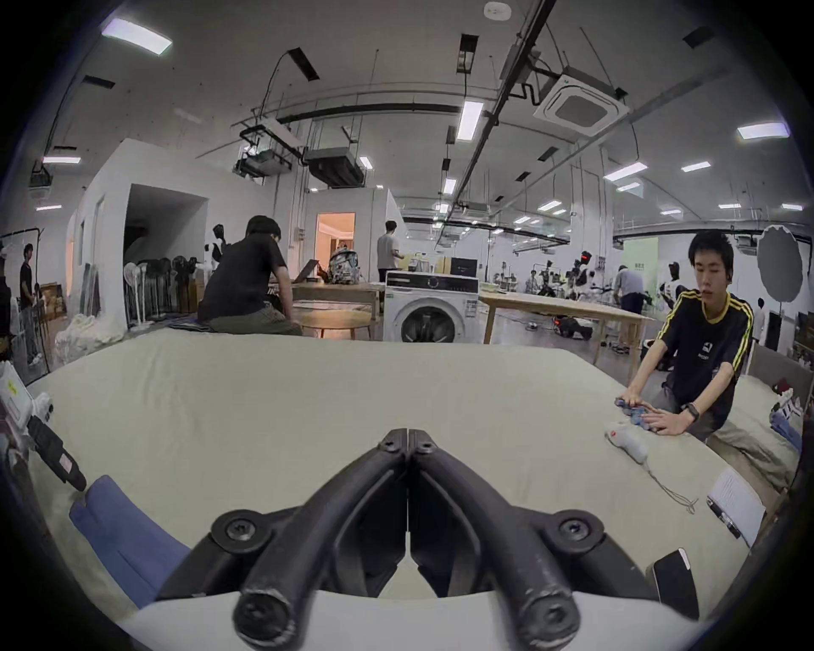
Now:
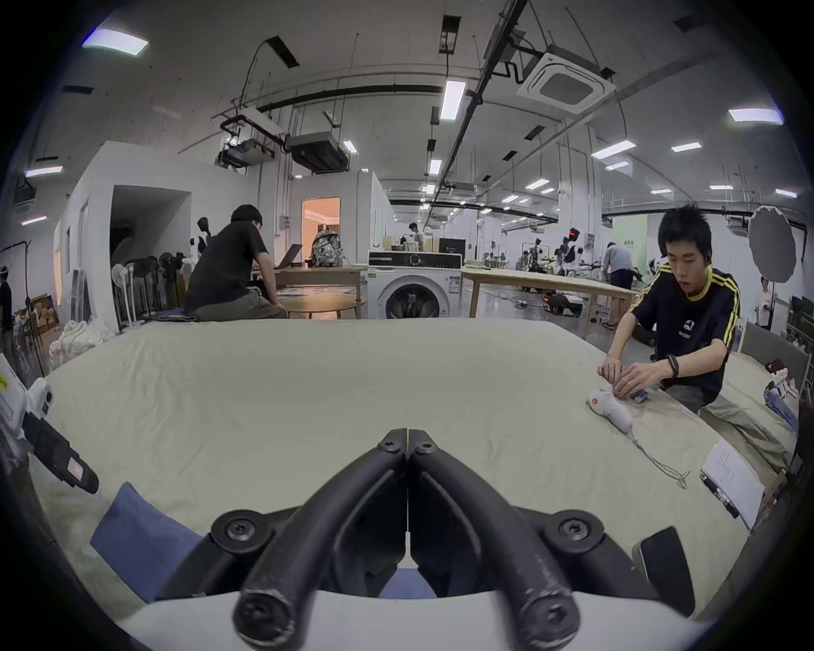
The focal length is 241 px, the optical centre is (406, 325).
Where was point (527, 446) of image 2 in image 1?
[552, 479]
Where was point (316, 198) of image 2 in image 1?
[331, 212]
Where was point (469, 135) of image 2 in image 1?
[484, 156]
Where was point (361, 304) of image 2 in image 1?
[375, 323]
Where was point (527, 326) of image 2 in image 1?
[544, 354]
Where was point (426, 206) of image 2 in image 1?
[439, 225]
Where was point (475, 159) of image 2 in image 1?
[488, 180]
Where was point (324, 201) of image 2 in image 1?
[339, 216]
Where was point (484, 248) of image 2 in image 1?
[495, 268]
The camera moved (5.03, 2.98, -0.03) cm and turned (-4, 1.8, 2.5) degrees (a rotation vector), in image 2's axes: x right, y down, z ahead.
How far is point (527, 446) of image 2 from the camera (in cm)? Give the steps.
Same point in image 1: (552, 479)
Lens distortion: too large to triangulate
Estimated depth ≈ 32.3 cm
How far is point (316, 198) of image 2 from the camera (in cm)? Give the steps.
Same point in image 1: (331, 212)
Lens distortion: too large to triangulate
Estimated depth ≈ 579.1 cm
